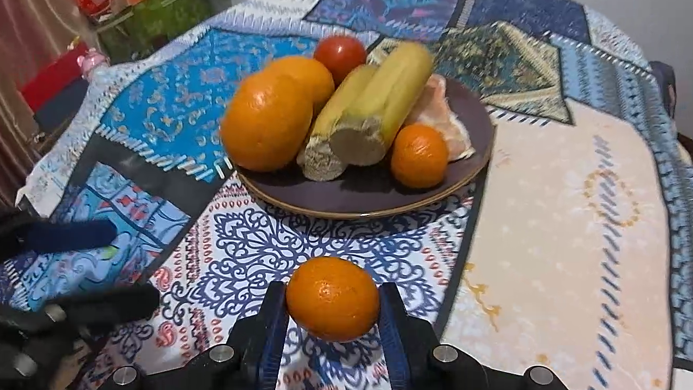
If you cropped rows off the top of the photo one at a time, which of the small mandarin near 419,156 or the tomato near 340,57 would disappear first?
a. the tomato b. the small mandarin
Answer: a
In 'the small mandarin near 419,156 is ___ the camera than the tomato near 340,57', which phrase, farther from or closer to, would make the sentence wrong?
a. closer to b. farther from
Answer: b
